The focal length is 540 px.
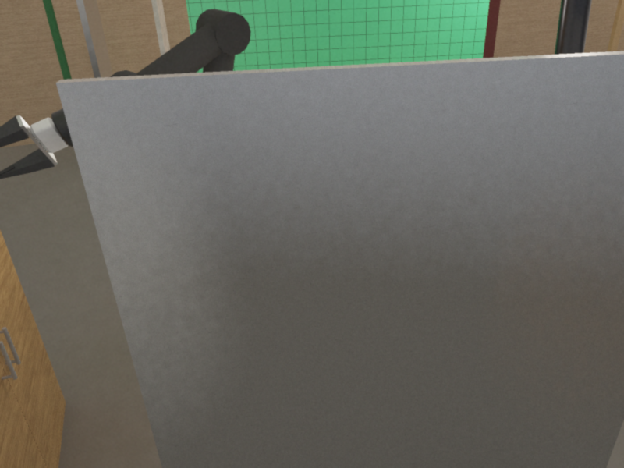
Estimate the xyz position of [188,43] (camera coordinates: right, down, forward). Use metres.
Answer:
(-0.228, -0.351, 0.998)

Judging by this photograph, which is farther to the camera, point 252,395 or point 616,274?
point 252,395

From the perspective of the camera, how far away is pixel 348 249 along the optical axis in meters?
1.008

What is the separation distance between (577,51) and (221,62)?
0.674 metres

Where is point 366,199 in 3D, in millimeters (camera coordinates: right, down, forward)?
(97, -61, 957)

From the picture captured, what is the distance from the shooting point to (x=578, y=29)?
38.87 inches

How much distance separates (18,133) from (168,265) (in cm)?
32.9

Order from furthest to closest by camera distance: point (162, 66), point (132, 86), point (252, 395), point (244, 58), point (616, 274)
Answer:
point (244, 58) > point (252, 395) > point (616, 274) > point (162, 66) > point (132, 86)

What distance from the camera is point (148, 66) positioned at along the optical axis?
957 mm

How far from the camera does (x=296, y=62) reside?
206.1 cm

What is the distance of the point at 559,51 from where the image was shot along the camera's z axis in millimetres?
1022

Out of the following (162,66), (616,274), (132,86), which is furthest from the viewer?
(616,274)

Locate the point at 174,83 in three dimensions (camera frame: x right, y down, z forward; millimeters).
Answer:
(-213, -234, 840)

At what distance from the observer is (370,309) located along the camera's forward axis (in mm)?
1081

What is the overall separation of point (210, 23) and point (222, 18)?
33mm

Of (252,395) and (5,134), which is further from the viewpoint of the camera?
(252,395)

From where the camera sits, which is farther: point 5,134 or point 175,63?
point 175,63

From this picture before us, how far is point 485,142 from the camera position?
913 mm

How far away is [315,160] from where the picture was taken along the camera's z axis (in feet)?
3.002

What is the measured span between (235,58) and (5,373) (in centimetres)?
130.6

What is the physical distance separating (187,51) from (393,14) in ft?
4.025

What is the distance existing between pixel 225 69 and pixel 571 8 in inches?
25.56

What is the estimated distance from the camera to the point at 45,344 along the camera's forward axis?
7.703 ft
